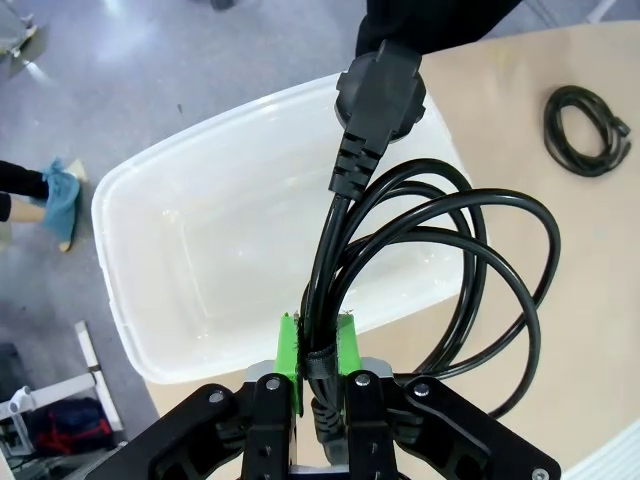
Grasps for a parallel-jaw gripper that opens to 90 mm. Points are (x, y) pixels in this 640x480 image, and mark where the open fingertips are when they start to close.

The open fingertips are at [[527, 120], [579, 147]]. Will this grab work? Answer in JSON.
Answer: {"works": true}

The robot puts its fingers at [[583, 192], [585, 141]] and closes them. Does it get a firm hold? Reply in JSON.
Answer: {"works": true}

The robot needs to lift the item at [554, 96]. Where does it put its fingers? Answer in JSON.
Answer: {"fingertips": [[550, 85], [569, 113]]}

